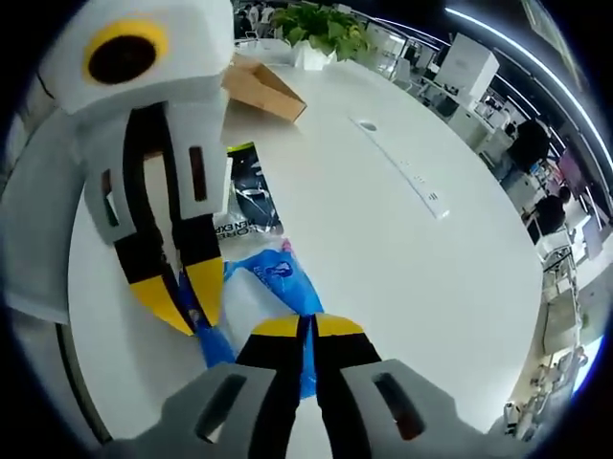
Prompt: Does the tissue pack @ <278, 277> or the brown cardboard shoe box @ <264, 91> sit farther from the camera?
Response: the brown cardboard shoe box

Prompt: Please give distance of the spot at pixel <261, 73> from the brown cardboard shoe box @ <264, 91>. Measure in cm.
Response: 26.4 cm

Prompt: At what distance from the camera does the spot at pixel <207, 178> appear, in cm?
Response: 8.5 cm

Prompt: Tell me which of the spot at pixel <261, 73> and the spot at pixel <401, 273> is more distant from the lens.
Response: the spot at pixel <261, 73>

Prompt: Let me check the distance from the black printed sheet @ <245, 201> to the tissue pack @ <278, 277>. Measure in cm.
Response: 12.3 cm

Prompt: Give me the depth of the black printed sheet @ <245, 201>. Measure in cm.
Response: 22.7 cm

